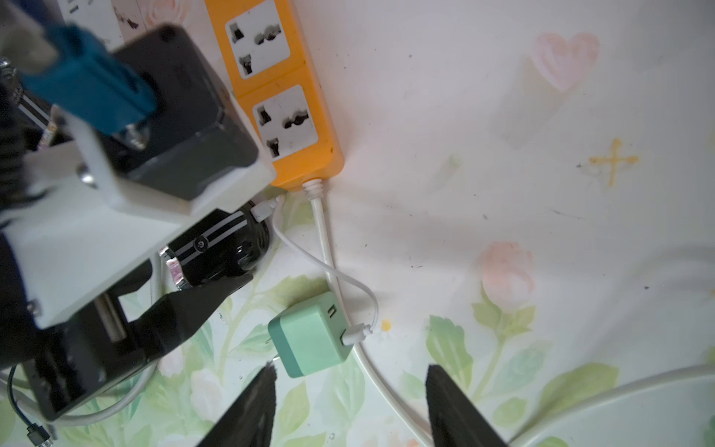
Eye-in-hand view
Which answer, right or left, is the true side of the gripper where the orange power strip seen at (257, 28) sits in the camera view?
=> Left.
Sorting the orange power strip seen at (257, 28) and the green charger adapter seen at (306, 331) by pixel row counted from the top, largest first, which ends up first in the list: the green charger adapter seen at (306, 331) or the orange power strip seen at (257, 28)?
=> The green charger adapter.
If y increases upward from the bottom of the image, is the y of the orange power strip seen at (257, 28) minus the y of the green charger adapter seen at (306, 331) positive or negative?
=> Positive.
